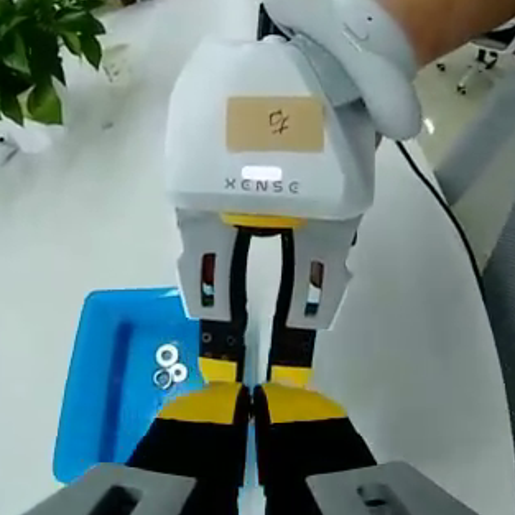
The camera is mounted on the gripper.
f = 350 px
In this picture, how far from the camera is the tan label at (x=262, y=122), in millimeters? It's 90 millimeters away.
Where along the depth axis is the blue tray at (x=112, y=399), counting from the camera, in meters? 0.26 meters, roughly.
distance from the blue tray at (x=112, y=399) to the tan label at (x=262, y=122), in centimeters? 27 centimeters or so.
